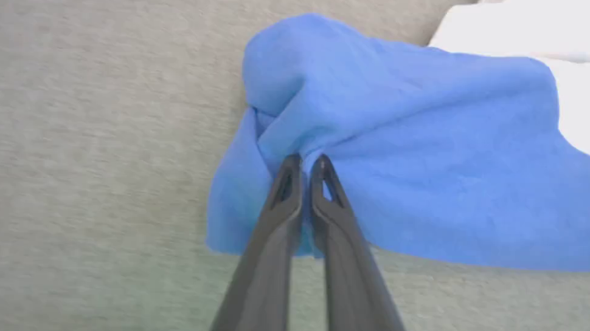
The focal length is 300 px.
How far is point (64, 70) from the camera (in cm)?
16.5
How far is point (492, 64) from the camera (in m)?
0.150
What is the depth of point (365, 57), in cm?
14.3
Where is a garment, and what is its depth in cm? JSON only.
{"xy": [475, 191], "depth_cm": 15.6}
